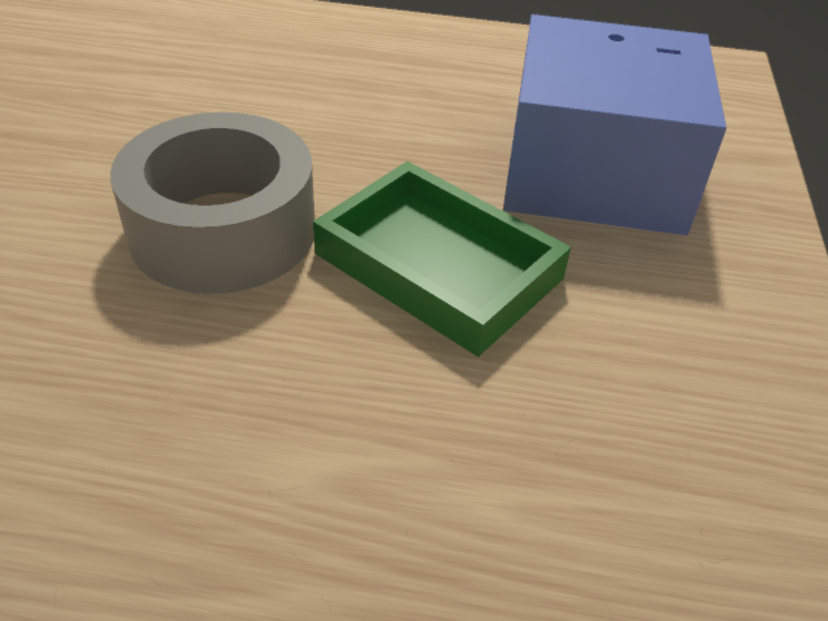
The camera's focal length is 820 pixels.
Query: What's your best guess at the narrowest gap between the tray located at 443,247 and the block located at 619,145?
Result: 3 cm.
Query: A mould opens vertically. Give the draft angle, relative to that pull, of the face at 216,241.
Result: 0 deg.
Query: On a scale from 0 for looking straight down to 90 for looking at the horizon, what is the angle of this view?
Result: 45 deg.
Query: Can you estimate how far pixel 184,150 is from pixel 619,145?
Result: 26 cm.
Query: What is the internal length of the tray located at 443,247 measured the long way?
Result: 11 cm.
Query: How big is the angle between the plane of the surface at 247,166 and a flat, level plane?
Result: 90 deg.
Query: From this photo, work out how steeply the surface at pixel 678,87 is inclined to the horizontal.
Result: 0 deg.
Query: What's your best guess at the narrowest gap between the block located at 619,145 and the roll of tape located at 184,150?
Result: 12 cm.
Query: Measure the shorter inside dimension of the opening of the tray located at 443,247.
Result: 7 cm.
